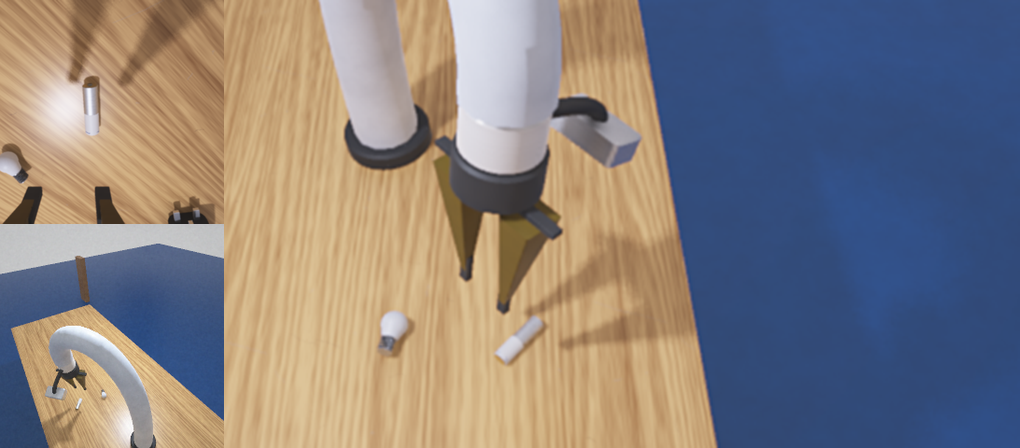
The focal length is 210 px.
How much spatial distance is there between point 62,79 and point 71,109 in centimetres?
3.2

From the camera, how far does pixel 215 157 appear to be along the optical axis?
0.245 metres

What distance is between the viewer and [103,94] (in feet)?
0.676

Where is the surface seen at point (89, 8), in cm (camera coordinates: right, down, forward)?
(-1.9, -8.4, 17.2)

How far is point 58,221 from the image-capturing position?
0.285 meters

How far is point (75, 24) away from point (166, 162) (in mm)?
172

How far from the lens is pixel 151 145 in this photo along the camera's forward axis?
0.769 ft

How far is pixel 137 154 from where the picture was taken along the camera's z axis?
239 millimetres

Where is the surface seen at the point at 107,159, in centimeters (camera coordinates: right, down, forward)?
(-0.6, 5.3, 24.0)

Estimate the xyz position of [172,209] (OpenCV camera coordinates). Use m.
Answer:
(0.075, 0.122, 0.279)

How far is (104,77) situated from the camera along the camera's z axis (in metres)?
0.198

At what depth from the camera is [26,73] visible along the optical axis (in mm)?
192

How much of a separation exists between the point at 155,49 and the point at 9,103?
14.9 centimetres

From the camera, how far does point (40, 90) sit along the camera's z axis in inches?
7.88

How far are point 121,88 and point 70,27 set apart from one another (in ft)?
0.234

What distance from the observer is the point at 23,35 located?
177 mm
